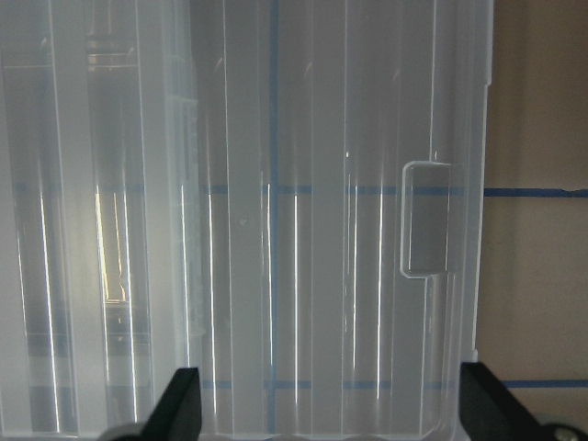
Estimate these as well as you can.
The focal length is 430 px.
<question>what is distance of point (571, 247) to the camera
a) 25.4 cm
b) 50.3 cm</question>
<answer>b) 50.3 cm</answer>
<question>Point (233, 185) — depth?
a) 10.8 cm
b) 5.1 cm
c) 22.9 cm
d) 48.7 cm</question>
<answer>d) 48.7 cm</answer>
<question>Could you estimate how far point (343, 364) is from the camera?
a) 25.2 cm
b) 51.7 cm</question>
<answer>b) 51.7 cm</answer>
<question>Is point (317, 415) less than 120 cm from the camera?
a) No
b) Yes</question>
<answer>b) Yes</answer>
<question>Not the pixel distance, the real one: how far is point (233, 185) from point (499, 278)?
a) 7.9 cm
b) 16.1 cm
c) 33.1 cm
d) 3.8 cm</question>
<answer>c) 33.1 cm</answer>
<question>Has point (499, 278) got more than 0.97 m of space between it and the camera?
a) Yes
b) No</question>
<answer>b) No</answer>
